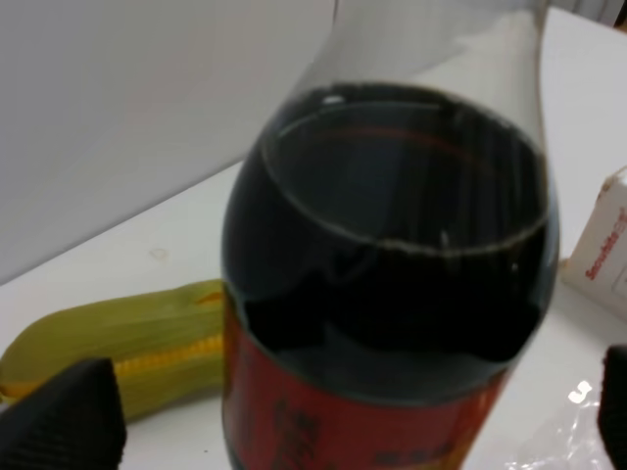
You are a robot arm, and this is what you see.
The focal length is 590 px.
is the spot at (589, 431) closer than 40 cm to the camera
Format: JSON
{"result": true}

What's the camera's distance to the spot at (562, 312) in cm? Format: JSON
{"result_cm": 30.1}

